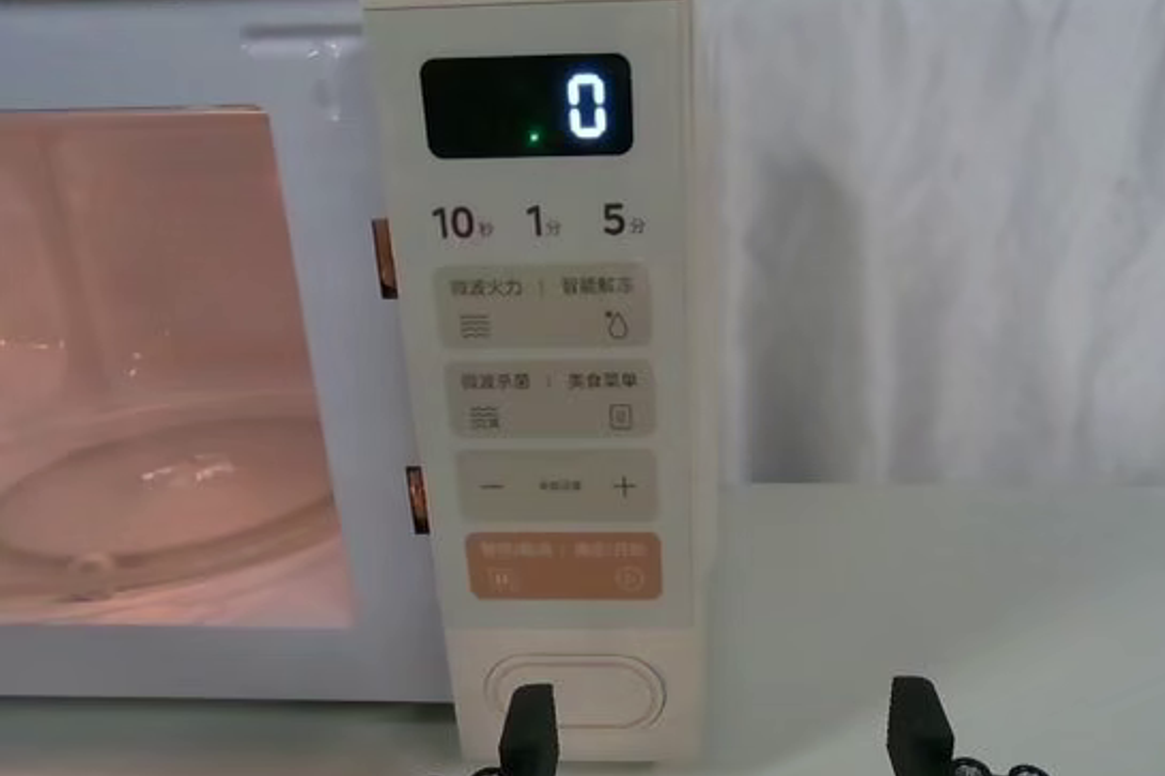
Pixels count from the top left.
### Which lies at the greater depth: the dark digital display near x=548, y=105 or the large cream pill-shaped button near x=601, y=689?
The large cream pill-shaped button

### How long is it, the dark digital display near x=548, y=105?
0.052 m

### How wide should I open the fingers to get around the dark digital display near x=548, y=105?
0.023 m

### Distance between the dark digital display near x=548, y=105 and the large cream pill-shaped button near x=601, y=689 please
0.176 m

